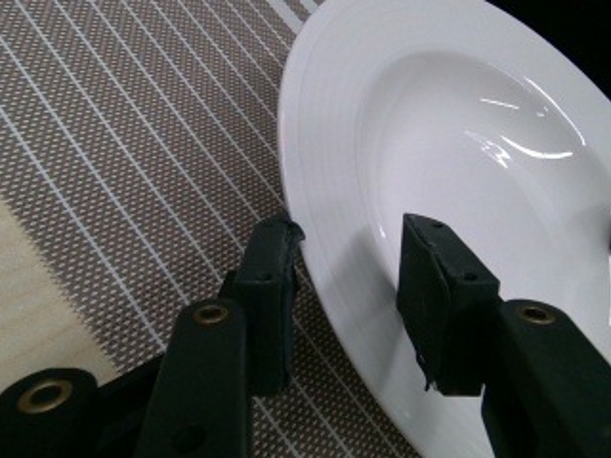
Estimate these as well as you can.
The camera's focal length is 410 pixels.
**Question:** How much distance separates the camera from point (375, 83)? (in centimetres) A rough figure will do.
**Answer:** 16

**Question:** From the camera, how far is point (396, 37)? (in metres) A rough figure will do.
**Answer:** 0.17

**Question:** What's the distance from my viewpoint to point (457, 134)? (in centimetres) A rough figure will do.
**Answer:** 20

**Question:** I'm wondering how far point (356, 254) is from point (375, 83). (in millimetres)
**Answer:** 84

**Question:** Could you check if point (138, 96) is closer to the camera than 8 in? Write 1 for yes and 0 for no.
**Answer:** 1

